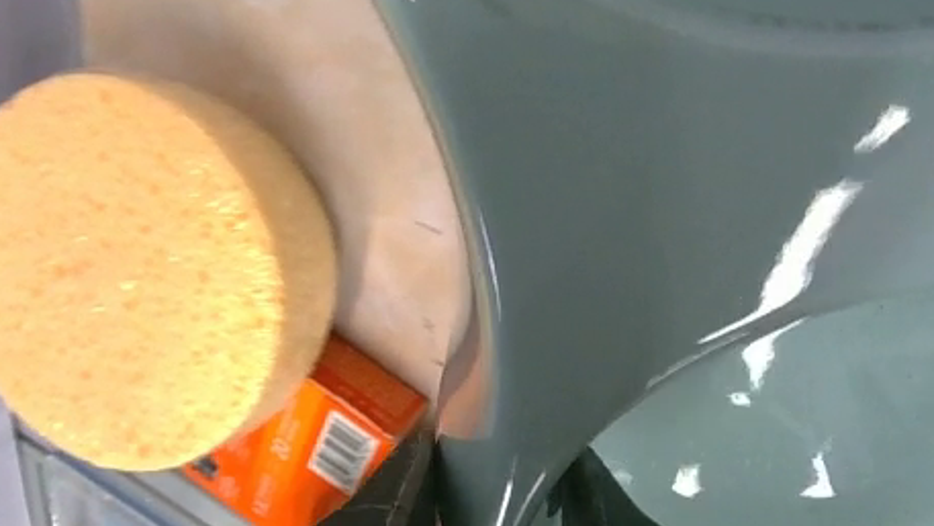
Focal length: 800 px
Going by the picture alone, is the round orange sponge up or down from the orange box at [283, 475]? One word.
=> Up
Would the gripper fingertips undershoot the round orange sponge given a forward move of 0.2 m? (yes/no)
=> No
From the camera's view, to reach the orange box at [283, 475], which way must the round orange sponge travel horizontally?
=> Right
